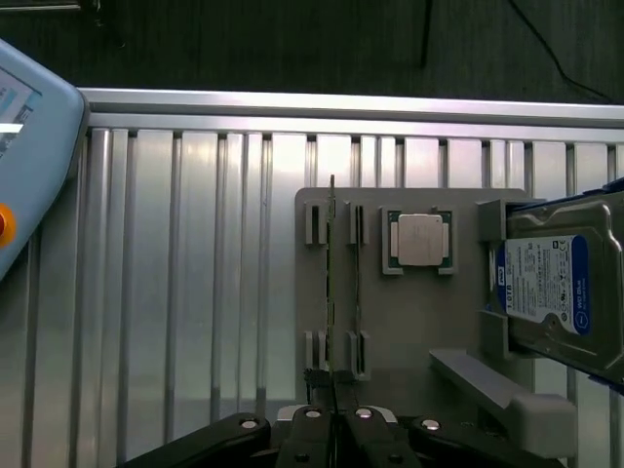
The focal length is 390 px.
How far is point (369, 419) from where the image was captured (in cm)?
10.4

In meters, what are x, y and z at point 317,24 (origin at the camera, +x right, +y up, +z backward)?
(0.020, 0.681, -1.214)

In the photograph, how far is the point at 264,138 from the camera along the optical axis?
0.348 metres

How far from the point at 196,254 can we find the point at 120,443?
173 mm

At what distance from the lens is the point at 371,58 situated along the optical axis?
1215 millimetres

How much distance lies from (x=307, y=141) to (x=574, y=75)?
1.340 meters

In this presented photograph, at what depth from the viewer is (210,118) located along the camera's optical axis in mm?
341

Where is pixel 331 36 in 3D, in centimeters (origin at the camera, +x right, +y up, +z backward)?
(6.6, 64.3, -121.3)

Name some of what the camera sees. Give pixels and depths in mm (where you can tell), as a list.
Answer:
- ram [331,283]
- hard drive [562,287]: 240 mm
- table [194,292]: 333 mm
- grey holder [409,332]: 331 mm
- processor chip [421,240]: 322 mm

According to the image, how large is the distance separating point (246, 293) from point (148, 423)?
0.138 meters

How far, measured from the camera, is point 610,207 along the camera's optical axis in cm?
20.5

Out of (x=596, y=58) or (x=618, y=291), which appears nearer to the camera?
(x=618, y=291)

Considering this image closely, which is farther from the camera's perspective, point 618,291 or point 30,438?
point 30,438

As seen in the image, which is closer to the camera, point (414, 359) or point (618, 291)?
point (618, 291)

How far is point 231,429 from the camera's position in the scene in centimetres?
9.6

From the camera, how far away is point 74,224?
1.086 feet

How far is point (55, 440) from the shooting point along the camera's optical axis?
322 millimetres

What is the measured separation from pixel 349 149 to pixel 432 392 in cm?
22.4
